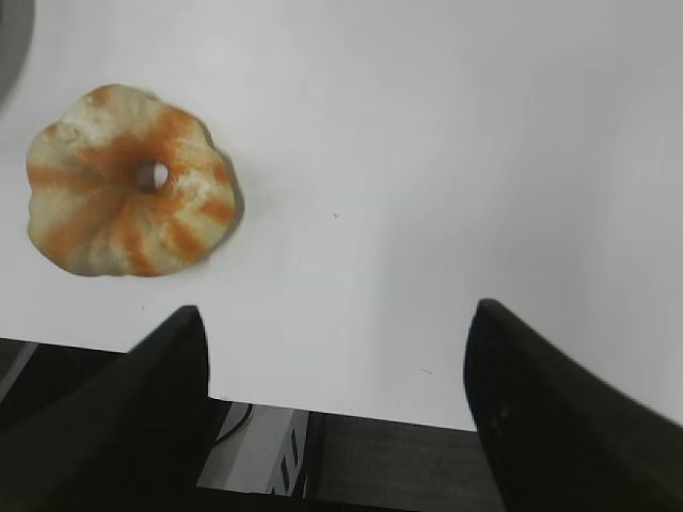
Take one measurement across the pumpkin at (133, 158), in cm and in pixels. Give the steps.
Real span ≈ 10.0 cm
Opposite edges: (133, 88), (133, 275)
Apparent span = 275 − 88 = 187 px
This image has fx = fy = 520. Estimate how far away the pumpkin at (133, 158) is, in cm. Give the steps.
Depth = focal length × real span ÷ apparent span = 520 × 10.0 ÷ 187 = 27.8 cm
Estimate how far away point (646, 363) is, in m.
0.316
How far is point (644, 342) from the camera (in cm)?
31.3
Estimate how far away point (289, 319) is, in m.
0.319
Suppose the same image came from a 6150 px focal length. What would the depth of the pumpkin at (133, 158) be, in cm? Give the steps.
Depth = focal length × real span ÷ apparent span = 6150 × 10.0 ÷ 187 = 328.9 cm
